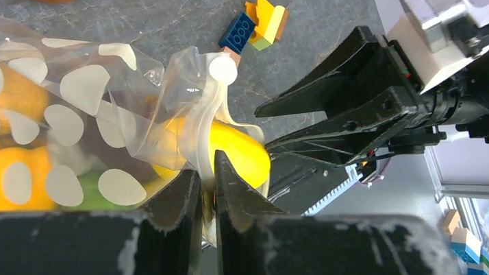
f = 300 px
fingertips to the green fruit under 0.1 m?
yes
